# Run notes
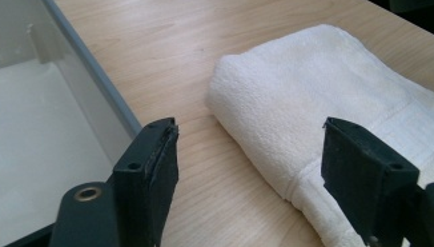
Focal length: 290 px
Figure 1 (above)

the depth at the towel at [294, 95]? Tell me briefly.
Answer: Approximately 8.3 inches.
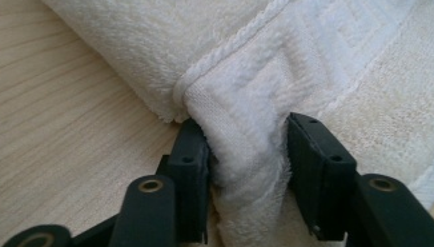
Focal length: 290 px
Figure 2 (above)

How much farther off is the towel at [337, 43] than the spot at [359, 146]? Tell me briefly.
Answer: Looks like 0.9 inches.
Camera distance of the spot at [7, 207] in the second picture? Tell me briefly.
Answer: The spot at [7, 207] in the second picture sits about 3.6 inches away.
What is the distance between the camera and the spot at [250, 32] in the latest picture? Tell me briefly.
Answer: 3.8 inches, roughly.
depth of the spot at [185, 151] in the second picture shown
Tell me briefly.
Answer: I'd estimate 3.0 inches.
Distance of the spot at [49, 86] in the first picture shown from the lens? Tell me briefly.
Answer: I'd estimate 10.5 inches.
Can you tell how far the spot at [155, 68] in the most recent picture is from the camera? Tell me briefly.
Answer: Approximately 3.5 inches.
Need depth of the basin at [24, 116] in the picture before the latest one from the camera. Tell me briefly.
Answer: 9.5 inches.
